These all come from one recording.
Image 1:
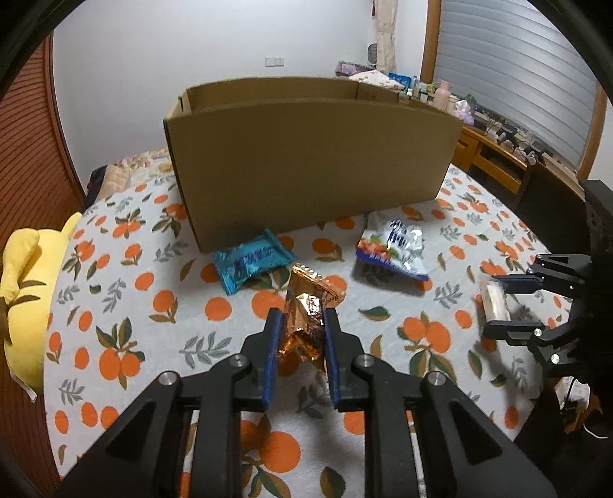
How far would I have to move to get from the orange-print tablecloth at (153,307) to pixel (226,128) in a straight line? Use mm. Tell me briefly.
About 143 mm.
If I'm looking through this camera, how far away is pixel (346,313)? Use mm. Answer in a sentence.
The camera is 166 mm from pixel (346,313).
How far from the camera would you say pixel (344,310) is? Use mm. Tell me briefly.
Depth: 168 mm.
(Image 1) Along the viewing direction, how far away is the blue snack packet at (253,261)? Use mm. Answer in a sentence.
It's about 175 mm away.
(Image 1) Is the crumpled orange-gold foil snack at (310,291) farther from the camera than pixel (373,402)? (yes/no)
Yes
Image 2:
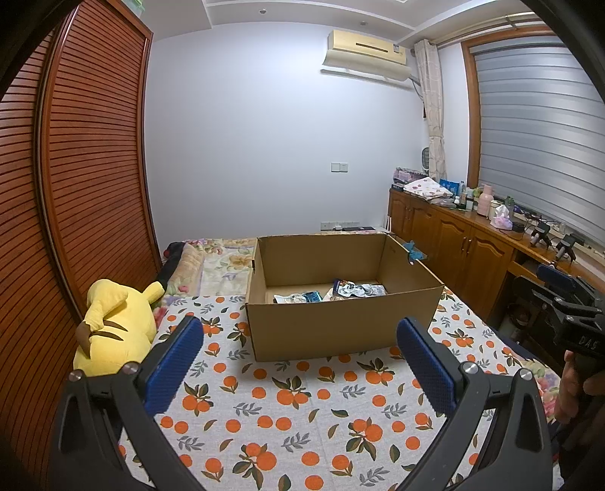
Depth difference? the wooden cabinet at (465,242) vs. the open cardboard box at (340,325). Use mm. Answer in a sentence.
It's 1012 mm farther away.
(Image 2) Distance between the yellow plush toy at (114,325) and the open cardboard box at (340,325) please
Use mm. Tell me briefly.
560 mm or so.
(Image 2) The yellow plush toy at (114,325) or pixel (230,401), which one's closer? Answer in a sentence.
The nearer one is pixel (230,401).
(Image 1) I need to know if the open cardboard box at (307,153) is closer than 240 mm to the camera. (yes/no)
Yes
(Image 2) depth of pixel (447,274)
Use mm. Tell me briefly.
About 1552 mm from the camera.
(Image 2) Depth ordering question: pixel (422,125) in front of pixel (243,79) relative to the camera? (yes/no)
No
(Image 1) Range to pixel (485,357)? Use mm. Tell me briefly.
136 mm, roughly.
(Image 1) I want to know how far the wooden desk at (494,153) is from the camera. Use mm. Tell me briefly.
About 949 mm.
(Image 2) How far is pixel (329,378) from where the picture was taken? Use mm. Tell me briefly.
Close to 309 mm.
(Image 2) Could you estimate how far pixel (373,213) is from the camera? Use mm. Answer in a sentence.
Pixel (373,213) sits about 2387 mm away.
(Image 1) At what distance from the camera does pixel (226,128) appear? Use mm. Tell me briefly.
Roughly 128 mm.
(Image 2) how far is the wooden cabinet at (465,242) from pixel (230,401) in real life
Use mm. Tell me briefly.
About 1665 mm, straight-line.
